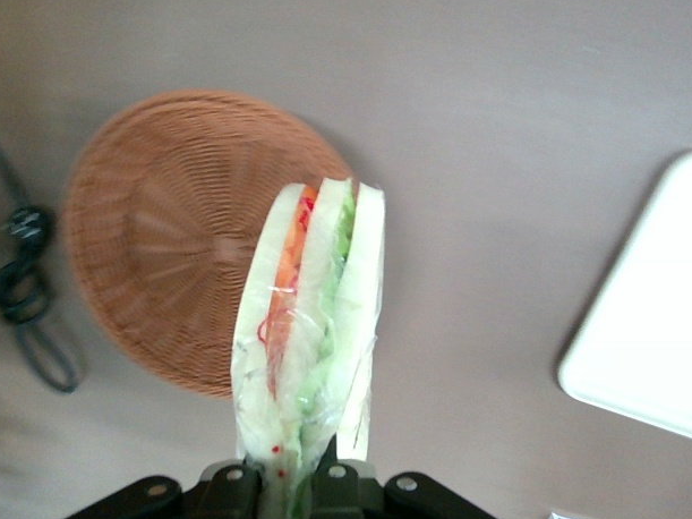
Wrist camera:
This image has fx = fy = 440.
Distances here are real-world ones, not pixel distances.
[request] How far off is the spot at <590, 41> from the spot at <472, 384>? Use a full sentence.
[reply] The actual distance between the spot at <472, 384> and the spot at <590, 41> is close to 34.3 centimetres.
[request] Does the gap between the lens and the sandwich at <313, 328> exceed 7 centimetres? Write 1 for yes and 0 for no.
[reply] 1
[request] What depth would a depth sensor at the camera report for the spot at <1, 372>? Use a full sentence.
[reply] In this image, the depth of the spot at <1, 372> is roughly 54.4 centimetres.
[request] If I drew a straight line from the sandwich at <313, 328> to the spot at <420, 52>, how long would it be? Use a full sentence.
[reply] Measured point to point, the sandwich at <313, 328> and the spot at <420, 52> are 32.4 centimetres apart.
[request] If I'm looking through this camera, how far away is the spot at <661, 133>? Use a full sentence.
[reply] From the lens, the spot at <661, 133> is about 37.7 centimetres away.
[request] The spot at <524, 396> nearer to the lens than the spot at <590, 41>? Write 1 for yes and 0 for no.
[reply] 0
